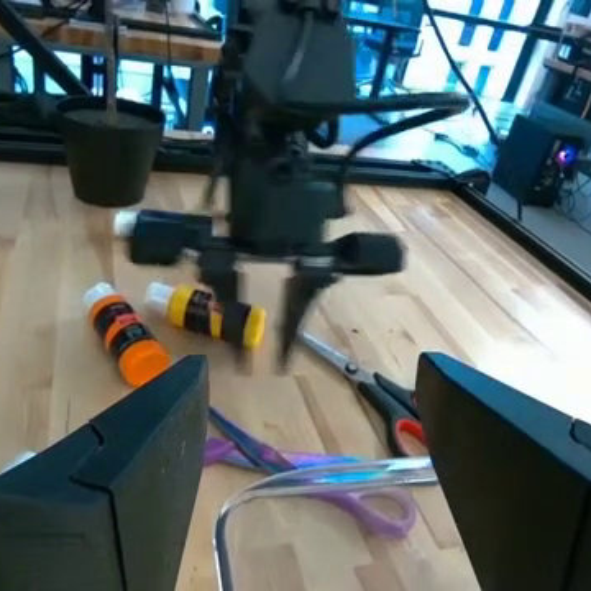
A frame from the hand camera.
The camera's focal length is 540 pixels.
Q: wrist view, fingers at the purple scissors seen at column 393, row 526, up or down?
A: down
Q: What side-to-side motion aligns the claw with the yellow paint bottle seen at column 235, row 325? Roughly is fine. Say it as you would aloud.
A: left: four centimetres
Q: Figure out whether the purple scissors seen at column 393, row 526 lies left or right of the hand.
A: right
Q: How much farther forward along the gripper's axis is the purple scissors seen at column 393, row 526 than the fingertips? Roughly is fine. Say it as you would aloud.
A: sixteen centimetres
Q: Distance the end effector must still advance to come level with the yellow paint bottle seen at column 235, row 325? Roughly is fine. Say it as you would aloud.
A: twenty-nine centimetres
